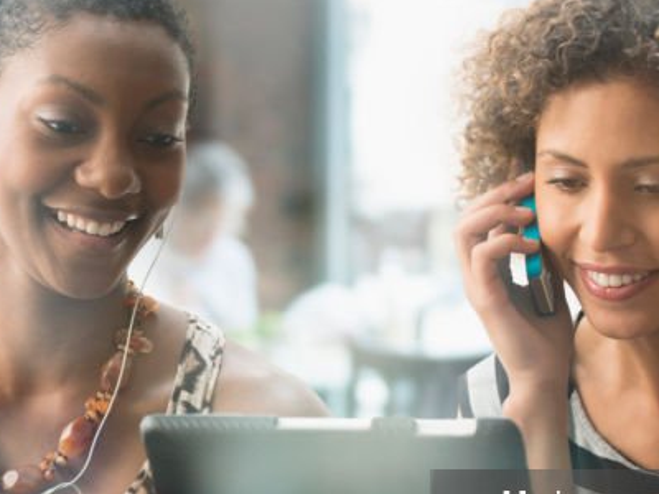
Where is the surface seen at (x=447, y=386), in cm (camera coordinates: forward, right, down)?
(391, 26, 31)

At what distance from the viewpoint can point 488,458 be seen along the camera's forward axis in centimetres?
99

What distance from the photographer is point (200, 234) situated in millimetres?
4113

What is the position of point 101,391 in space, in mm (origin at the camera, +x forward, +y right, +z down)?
(1518, -197, 124)

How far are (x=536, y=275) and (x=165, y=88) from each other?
0.38 metres

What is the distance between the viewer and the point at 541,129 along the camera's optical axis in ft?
5.55

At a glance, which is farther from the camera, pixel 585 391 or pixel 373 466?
pixel 585 391

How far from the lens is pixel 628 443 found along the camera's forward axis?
1558mm

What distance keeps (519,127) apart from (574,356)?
241 mm

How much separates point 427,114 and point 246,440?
155 inches

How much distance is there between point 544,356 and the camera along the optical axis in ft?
5.20

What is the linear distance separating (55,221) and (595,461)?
1.70 feet

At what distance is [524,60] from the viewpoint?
1695 mm

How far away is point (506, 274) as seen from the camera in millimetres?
1642

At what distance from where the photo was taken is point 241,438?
1.03 m

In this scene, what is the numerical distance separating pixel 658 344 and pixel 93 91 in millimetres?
557

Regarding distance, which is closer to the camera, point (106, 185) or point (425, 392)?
point (106, 185)

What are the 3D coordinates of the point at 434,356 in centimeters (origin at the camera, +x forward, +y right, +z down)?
(417, 25, 26)

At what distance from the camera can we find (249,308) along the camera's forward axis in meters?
4.27

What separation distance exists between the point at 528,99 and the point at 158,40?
0.36 meters

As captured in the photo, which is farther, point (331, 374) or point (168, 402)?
point (331, 374)

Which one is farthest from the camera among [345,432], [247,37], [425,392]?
[247,37]

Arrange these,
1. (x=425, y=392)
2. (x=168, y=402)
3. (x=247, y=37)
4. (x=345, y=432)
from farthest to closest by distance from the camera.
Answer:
(x=247, y=37) > (x=425, y=392) > (x=168, y=402) > (x=345, y=432)
